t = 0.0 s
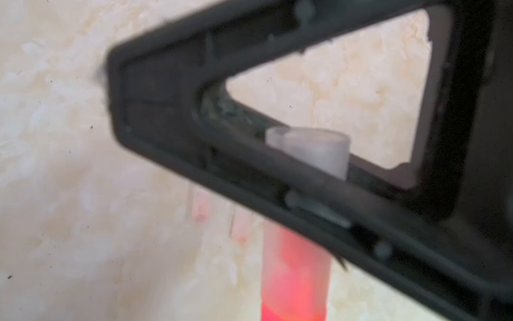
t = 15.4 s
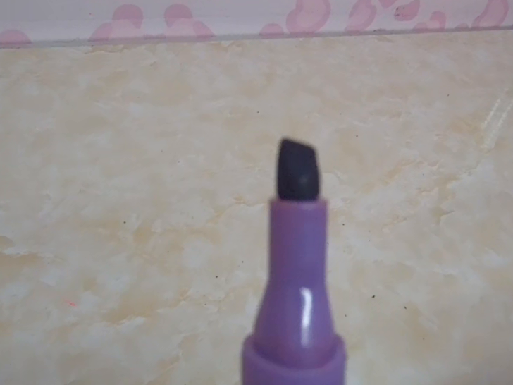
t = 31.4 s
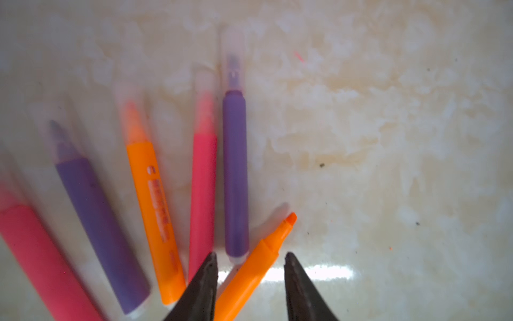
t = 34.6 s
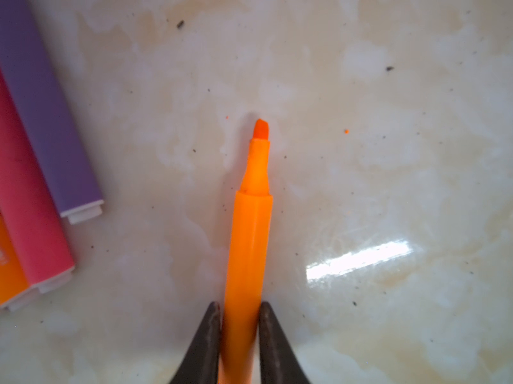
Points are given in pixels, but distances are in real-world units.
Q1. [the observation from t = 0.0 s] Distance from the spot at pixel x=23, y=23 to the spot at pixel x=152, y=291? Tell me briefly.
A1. They're about 30.1 cm apart.

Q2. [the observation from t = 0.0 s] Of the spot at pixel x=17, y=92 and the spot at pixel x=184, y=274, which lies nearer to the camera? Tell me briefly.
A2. the spot at pixel x=184, y=274

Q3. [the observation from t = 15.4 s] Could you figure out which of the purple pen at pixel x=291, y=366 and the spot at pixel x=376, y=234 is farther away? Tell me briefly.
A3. Looks like the spot at pixel x=376, y=234.

